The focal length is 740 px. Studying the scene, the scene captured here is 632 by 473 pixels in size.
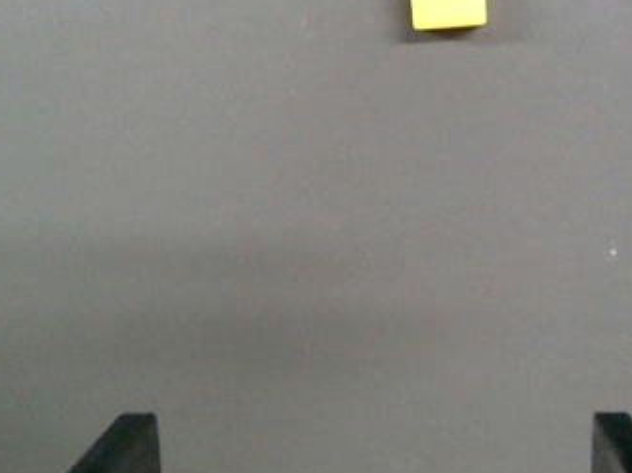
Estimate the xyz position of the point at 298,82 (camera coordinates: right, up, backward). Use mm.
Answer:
(-12, 117, -562)

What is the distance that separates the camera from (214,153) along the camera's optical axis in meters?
0.587

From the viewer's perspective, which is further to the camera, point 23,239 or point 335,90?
point 23,239

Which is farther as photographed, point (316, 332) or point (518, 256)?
point (316, 332)

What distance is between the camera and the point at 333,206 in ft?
1.910

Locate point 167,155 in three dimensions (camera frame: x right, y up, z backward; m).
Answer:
(-0.115, 0.065, -0.594)

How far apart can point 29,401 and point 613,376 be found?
1.603ft

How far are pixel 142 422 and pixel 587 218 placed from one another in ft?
1.527

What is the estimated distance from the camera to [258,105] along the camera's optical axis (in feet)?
1.876

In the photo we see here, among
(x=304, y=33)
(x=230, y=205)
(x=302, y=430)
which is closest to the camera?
(x=304, y=33)

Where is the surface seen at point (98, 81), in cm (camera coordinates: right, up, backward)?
(-16.7, 12.1, -58.8)

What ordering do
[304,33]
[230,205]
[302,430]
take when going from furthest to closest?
1. [302,430]
2. [230,205]
3. [304,33]

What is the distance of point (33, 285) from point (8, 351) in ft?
0.213

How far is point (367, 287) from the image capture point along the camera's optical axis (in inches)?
23.41

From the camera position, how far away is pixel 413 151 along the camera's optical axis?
0.560 metres

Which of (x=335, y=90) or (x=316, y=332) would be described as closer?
(x=335, y=90)

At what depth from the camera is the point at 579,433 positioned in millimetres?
597

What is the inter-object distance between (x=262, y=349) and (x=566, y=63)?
0.332 metres

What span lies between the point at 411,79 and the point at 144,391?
343mm

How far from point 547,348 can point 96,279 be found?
0.369m

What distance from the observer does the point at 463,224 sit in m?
0.568

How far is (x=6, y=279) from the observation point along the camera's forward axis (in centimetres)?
64.5

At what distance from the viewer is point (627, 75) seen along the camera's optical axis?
0.518m
